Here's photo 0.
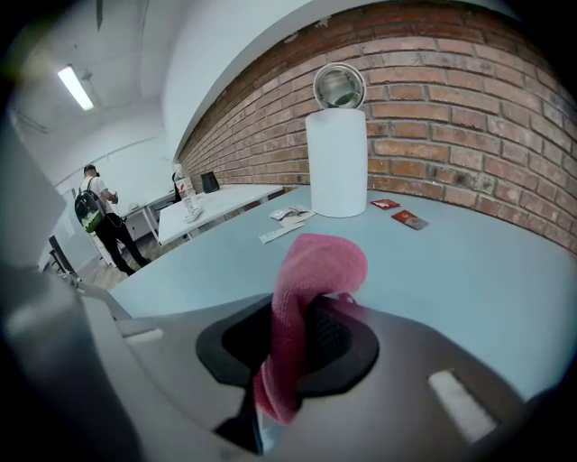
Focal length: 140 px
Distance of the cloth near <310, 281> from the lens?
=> roughly 8.8 cm
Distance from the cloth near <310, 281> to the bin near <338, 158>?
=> roughly 23.4 cm
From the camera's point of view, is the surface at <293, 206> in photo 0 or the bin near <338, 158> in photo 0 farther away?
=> the surface at <293, 206> in photo 0
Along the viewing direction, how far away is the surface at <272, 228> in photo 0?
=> roughly 28.7 cm
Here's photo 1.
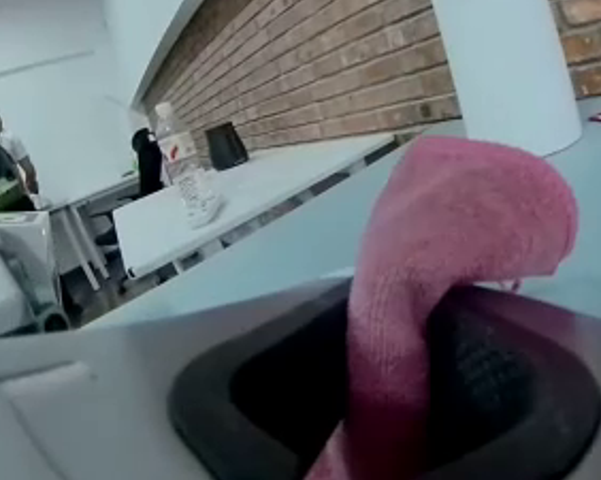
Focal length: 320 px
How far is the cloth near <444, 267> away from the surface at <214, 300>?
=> roughly 23.9 cm
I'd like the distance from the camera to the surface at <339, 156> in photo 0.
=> roughly 23.1 cm
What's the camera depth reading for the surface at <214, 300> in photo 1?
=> roughly 29.3 cm
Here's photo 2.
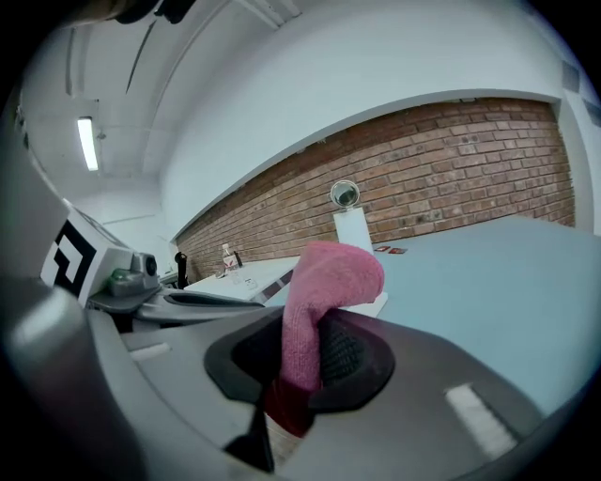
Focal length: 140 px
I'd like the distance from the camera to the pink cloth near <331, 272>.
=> roughly 9.5 cm
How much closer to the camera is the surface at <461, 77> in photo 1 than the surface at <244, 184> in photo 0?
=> 65.6 cm
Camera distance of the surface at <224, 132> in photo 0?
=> roughly 83.0 cm
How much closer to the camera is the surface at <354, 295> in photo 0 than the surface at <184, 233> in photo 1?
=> 42.1 cm
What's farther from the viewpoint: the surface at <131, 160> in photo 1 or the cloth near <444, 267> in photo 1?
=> the surface at <131, 160> in photo 1
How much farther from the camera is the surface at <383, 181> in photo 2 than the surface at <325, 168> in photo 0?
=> 40.2 cm
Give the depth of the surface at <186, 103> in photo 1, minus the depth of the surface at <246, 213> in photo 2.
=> 72.5 cm
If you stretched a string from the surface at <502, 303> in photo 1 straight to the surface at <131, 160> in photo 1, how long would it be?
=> roughly 371.5 cm
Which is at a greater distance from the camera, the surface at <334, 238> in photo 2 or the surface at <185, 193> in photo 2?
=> the surface at <185, 193> in photo 2
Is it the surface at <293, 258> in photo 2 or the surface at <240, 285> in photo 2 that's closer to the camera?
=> the surface at <240, 285> in photo 2
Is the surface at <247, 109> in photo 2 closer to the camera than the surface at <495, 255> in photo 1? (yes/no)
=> no
